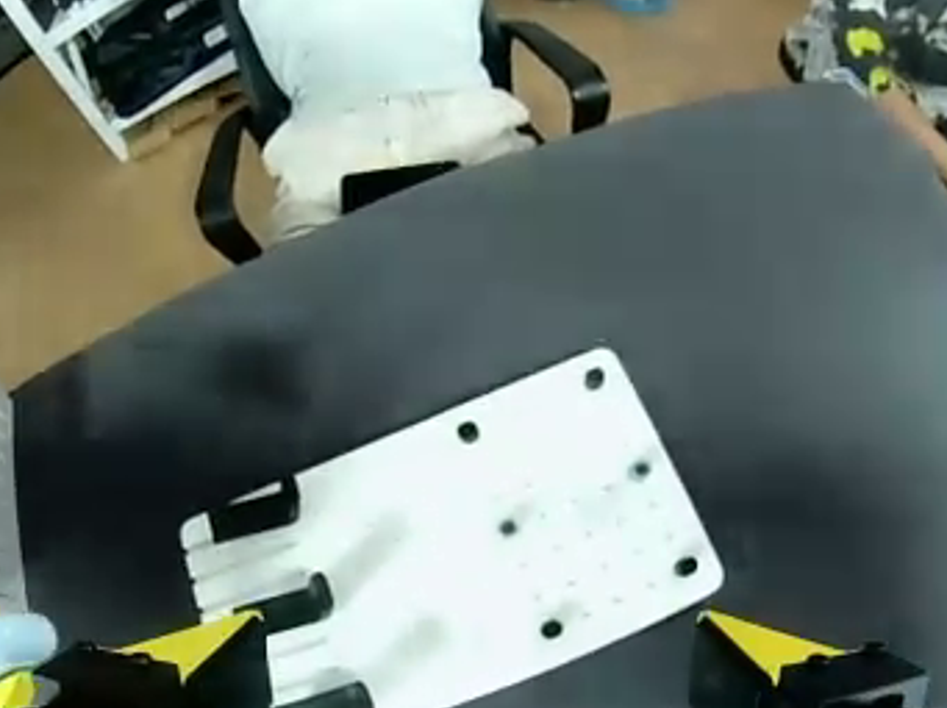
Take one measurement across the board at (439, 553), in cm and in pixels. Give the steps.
Actual size ~ 15.8 cm
Endpoints: (390, 436), (497, 690)
Apparent size = sqrt((497 - 390)**2 + (690 - 436)**2) = 276 px
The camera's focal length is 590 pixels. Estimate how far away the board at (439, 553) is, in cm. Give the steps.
Depth = focal length * actual size / apparent size = 590 * 15.8 / 276 = 33.8 cm
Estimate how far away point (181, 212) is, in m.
1.444
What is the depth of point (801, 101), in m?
0.433
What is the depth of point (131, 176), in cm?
153.1
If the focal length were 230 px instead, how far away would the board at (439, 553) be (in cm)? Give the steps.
Depth = focal length * actual size / apparent size = 230 * 15.8 / 276 = 13.2 cm
